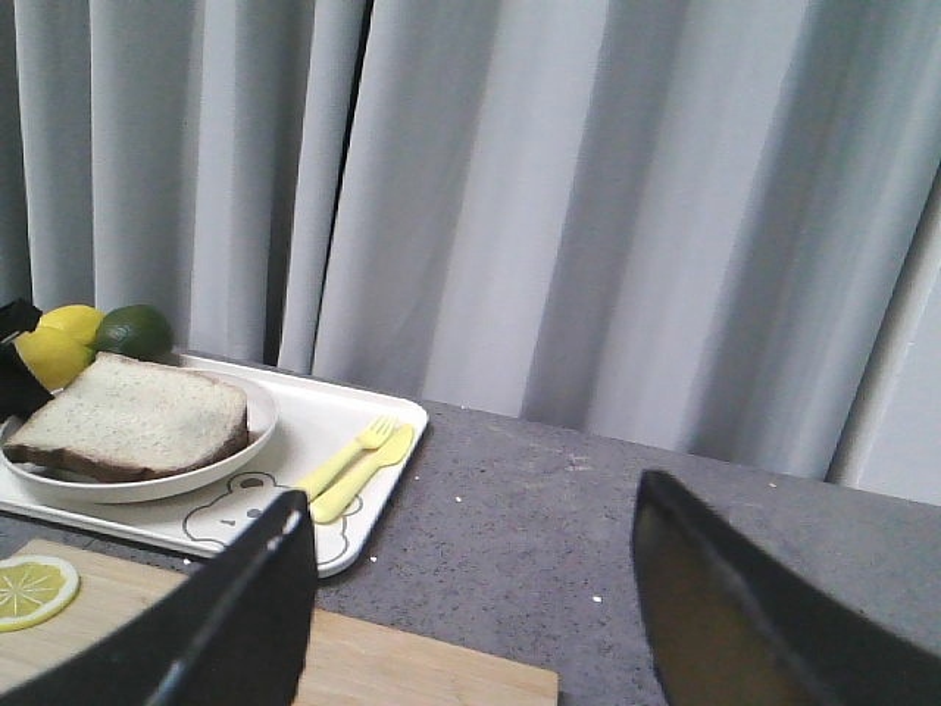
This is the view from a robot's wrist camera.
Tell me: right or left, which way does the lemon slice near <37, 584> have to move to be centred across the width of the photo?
Right.
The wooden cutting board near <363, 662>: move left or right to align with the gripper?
Right.
